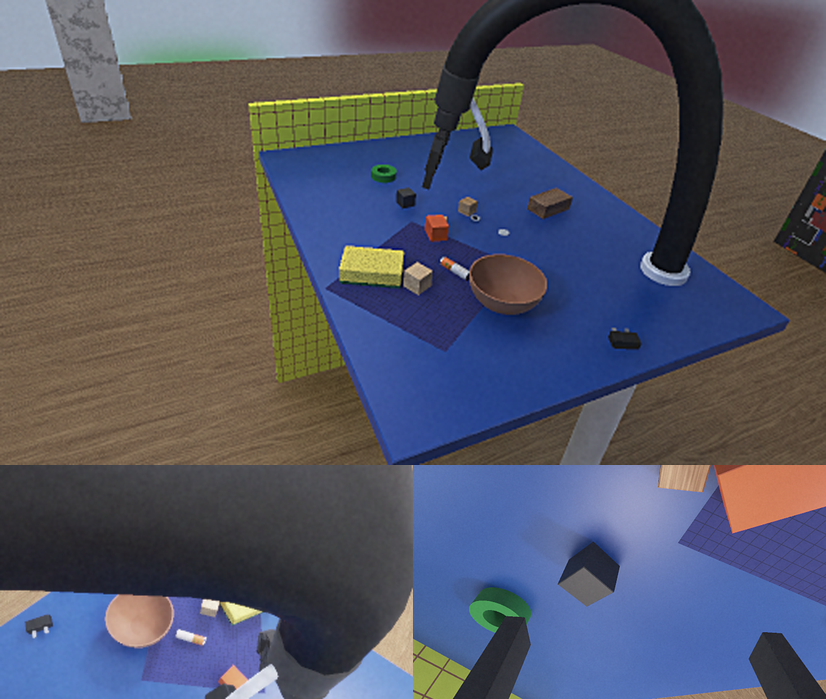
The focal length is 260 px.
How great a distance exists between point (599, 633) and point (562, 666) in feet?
0.387

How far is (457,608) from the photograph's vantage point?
311 mm

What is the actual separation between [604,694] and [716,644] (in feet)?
0.741

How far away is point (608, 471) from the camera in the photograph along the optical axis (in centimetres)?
16.7

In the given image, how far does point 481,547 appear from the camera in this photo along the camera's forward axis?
0.232 m

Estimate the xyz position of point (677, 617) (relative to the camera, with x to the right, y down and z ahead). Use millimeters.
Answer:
(58, 36, 260)

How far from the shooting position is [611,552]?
0.700ft

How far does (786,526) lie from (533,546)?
195 millimetres

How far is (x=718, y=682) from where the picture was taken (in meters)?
0.338

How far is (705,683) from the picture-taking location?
34.6cm

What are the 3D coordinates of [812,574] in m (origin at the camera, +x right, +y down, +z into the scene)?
(0.148, -0.006, 0.199)

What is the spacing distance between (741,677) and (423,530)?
38.0 centimetres

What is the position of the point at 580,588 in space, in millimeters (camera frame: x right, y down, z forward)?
(-31, 5, 202)

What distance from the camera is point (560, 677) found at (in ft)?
1.330

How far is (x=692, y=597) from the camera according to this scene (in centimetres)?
23.6

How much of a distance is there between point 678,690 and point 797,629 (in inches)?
7.46

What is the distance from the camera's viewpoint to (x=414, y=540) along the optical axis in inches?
9.38
